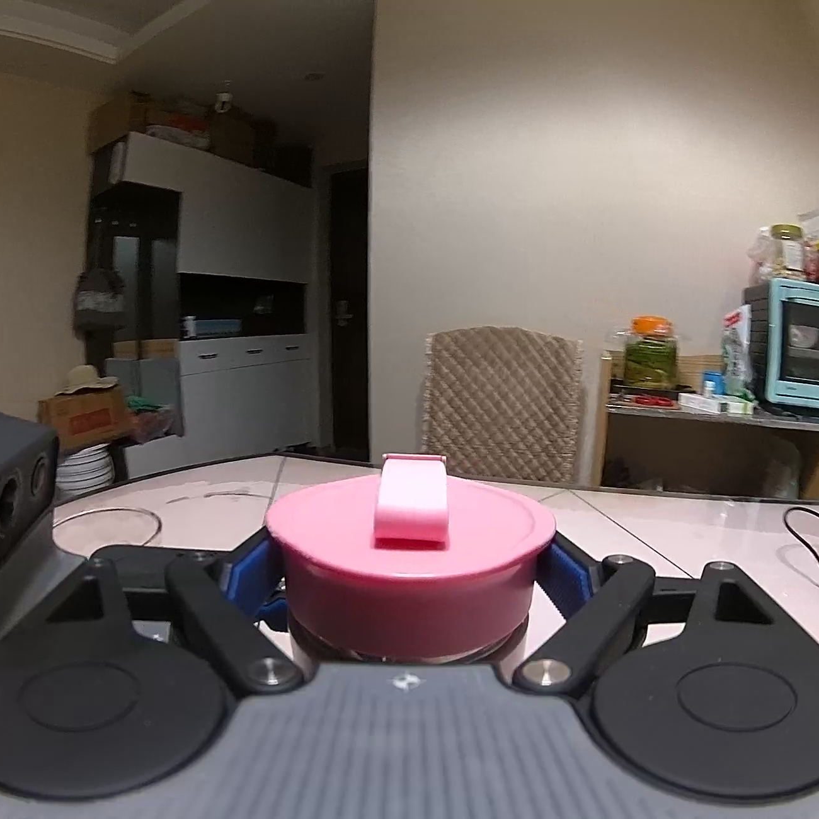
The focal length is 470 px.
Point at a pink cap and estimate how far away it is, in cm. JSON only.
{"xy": [407, 586], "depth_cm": 10.3}
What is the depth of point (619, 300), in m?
1.178
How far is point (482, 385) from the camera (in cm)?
122.6
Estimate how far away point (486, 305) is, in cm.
133.7
